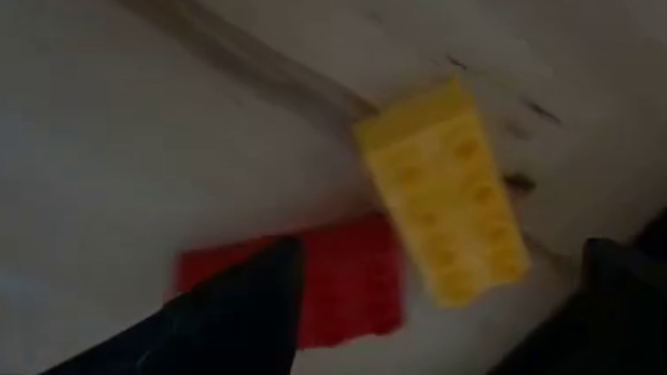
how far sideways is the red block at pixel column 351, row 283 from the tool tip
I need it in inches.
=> That's 0.9 in to the left.
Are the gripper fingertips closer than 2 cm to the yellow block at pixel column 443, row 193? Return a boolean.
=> False
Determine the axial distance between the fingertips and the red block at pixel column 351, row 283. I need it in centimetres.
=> Estimated 5.0 cm.
